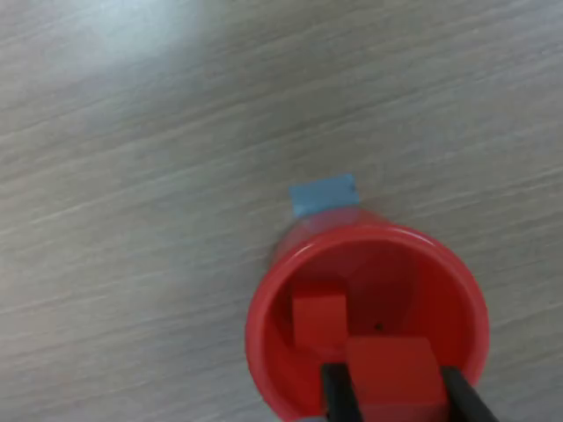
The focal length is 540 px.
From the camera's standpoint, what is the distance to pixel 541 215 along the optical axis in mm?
280

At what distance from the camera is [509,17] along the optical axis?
25.9 cm

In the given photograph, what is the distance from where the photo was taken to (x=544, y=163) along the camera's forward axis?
0.27 m

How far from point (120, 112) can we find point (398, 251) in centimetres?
15.5

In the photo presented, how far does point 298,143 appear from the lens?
26.9 cm

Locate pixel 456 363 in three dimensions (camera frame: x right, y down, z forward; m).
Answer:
(0.073, 0.062, 0.224)

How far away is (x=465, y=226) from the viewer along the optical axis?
280 mm

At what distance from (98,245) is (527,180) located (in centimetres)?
22.1

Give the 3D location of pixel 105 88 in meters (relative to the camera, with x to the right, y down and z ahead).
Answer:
(-0.085, -0.060, 0.262)

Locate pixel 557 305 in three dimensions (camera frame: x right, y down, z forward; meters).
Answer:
(0.148, 0.050, 0.290)

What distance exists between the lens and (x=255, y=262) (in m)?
0.28

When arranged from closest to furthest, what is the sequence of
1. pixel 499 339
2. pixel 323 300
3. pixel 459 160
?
pixel 323 300
pixel 459 160
pixel 499 339

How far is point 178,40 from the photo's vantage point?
0.847ft

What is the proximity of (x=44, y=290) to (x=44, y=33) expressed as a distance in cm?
12.8

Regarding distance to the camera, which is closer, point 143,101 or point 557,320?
point 143,101

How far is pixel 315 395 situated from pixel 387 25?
0.575 feet

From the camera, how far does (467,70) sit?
26.4 centimetres

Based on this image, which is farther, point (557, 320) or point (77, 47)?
point (557, 320)

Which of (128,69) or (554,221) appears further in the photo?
(554,221)

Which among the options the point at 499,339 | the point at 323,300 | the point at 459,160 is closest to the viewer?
the point at 323,300

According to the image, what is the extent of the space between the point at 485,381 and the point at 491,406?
0.02 metres

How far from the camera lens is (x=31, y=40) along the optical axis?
25.6 cm

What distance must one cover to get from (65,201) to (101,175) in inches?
0.91
